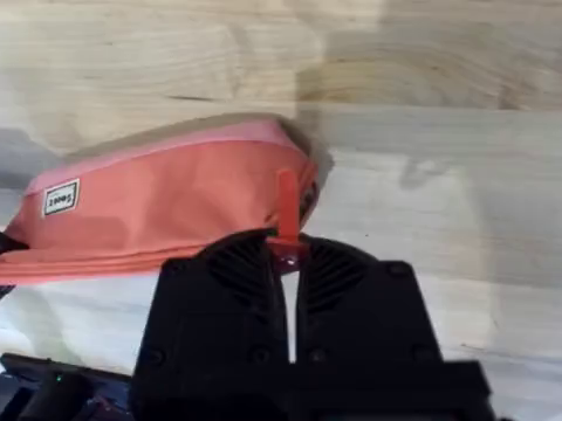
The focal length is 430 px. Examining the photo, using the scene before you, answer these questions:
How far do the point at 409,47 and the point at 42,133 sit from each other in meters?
0.267

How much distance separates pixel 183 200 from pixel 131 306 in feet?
0.790

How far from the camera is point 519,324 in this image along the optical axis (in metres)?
0.334

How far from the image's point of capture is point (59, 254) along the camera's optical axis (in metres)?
0.267

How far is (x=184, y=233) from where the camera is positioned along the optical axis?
0.239 m

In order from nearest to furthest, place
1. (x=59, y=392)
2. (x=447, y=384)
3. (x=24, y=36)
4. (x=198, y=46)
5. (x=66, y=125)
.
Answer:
(x=447, y=384) → (x=198, y=46) → (x=24, y=36) → (x=66, y=125) → (x=59, y=392)

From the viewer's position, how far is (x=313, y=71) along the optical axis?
0.245 metres

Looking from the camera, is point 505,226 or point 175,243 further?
point 505,226

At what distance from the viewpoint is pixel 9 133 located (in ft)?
1.085

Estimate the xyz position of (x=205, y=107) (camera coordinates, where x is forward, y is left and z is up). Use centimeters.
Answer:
(27.6, 4.9, 6.7)

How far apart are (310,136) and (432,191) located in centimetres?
8.7

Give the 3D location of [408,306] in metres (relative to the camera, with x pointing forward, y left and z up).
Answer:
(0.127, -0.038, -0.029)

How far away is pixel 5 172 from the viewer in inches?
14.18

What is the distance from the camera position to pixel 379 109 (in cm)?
24.9

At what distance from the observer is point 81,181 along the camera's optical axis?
0.294 metres

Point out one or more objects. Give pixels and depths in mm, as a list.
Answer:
- bag [165, 204]: 255 mm

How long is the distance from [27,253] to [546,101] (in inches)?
12.60

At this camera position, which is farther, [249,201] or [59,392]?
[59,392]
